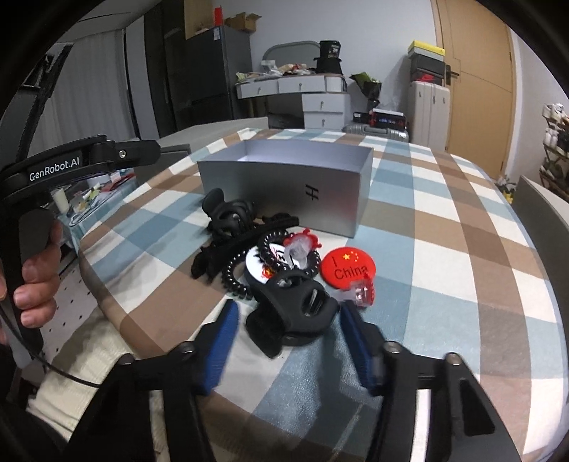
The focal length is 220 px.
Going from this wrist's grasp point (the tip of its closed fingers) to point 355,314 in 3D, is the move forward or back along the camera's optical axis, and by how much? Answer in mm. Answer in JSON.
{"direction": "back", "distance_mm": 31}

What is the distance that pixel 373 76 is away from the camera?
57.12 inches

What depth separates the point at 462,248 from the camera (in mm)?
173

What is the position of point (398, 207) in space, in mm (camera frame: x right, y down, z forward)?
(130, -48, 237)

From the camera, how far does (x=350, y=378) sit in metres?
0.10

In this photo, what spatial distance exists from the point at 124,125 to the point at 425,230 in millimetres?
3612

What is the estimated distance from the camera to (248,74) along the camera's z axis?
1.57 metres

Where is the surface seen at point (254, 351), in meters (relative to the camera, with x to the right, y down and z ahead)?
(-0.022, 0.063, 0.121)

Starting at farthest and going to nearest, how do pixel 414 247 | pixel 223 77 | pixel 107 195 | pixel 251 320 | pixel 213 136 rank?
pixel 223 77 → pixel 107 195 → pixel 213 136 → pixel 414 247 → pixel 251 320

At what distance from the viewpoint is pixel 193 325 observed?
0.14 meters

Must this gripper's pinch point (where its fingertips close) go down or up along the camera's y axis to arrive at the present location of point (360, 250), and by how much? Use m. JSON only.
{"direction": "up", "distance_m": 0.033}

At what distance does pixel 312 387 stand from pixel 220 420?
0.178 feet

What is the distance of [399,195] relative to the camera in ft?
0.85

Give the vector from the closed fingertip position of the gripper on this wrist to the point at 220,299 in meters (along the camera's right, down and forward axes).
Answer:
(-0.053, 0.002, 0.024)

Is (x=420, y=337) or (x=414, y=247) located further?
(x=414, y=247)

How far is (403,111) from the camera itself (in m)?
1.56

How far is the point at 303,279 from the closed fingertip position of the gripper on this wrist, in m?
0.02

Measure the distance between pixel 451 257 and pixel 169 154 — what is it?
63.9 centimetres

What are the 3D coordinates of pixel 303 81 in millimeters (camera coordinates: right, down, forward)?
(101, -1289, 1356)

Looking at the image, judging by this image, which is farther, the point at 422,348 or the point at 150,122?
the point at 150,122

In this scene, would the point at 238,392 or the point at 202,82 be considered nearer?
the point at 238,392

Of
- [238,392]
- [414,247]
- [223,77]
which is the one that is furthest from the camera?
[223,77]

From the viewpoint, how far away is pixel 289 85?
1411mm

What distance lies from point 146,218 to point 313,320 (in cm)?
28.0

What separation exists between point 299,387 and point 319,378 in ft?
0.04

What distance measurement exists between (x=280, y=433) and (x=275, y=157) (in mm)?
297

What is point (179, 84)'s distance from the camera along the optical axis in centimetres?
168.8
